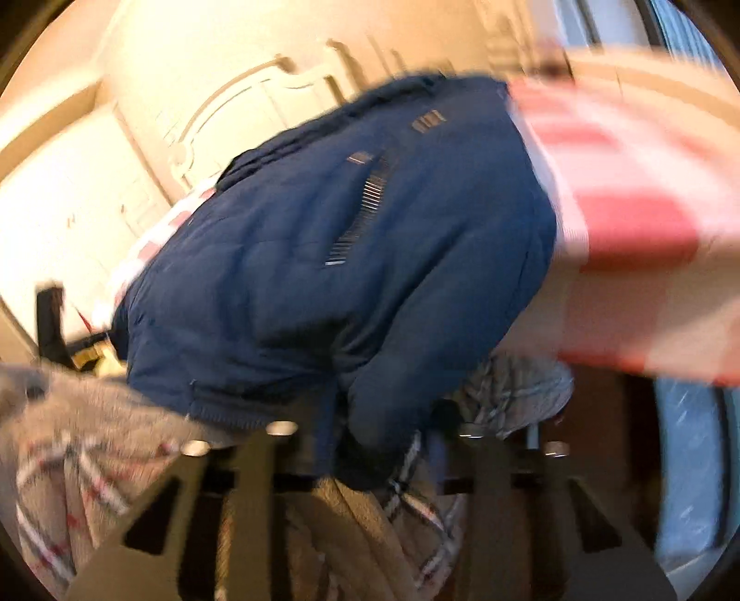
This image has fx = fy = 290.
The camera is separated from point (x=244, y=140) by 1289 mm.
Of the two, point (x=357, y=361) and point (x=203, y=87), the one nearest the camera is point (x=357, y=361).
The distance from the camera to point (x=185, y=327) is 126 mm.
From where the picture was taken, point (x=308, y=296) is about 99 mm away.
